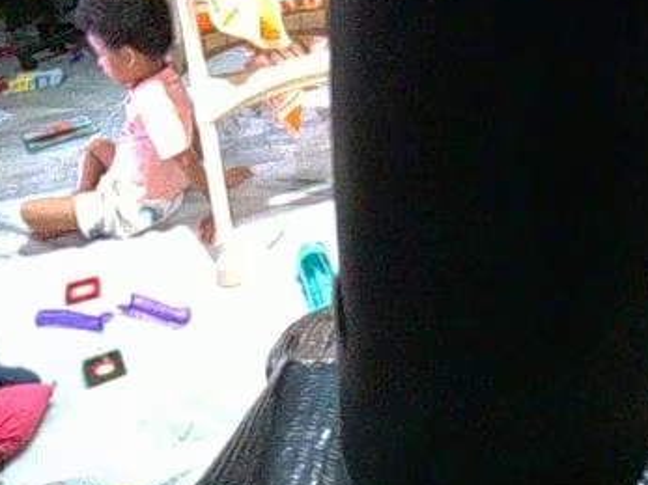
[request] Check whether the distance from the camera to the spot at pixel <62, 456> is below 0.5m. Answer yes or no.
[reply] no
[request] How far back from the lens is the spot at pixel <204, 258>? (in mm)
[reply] Maybe 1637mm.
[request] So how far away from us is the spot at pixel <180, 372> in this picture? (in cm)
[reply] I'd estimate 134.6cm.
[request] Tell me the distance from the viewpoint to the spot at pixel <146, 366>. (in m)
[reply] It's 1.370m away.
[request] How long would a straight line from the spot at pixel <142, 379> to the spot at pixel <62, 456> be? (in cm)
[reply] Roughly 18.7cm.
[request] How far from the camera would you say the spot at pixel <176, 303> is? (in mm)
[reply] It's 1517mm away.
